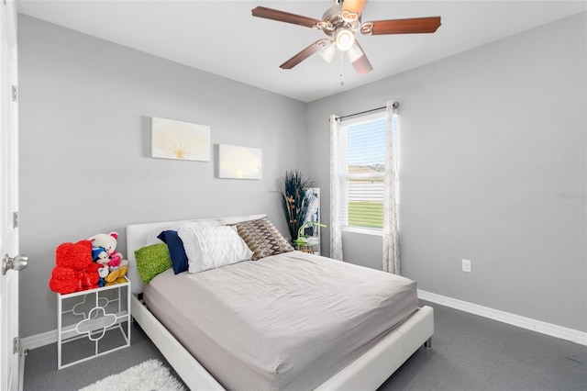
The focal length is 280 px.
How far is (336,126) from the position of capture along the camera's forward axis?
4109mm

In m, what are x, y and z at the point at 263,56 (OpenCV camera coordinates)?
(-0.32, -1.48, 3.02)

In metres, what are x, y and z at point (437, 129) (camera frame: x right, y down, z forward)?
(1.62, -0.73, 3.18)

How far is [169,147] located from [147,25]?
1123 millimetres

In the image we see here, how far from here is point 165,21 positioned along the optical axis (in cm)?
242

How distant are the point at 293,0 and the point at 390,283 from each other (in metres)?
2.25

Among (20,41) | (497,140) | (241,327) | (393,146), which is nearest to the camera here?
(241,327)

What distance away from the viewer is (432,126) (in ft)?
10.6

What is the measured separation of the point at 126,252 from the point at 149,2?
218cm

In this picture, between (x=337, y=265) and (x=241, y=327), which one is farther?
(x=337, y=265)

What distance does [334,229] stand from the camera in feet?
13.5

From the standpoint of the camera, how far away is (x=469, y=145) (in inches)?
116

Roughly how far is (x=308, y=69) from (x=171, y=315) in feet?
9.42

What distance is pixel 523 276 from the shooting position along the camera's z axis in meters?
2.64

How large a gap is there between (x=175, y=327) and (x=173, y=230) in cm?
99

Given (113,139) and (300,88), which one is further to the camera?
(300,88)

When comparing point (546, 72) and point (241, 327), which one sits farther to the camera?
point (546, 72)

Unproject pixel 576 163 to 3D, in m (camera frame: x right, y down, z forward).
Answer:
(2.36, -0.26, 2.37)

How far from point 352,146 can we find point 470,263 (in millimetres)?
2052

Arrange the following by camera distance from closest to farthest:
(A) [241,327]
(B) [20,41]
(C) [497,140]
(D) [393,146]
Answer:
(A) [241,327]
(B) [20,41]
(C) [497,140]
(D) [393,146]

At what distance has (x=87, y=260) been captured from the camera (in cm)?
218

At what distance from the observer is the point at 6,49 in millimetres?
1565

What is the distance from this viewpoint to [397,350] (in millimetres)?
1811
